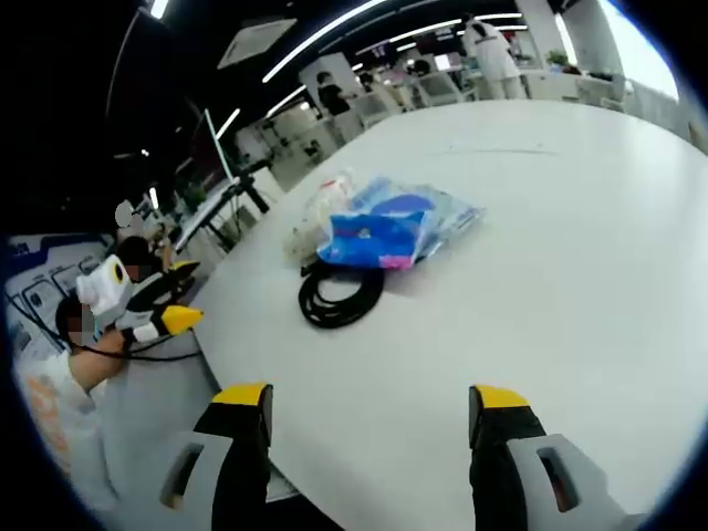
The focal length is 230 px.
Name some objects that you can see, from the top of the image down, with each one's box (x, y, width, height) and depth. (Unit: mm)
white office chair: [417, 72, 48, 34]; 1885 mm
white office chair: [350, 91, 50, 37]; 2301 mm
clear plastic bag: [283, 170, 72, 94]; 385 mm
blue plastic package: [317, 177, 164, 92]; 263 mm
coiled black cable: [299, 261, 86, 68]; 248 mm

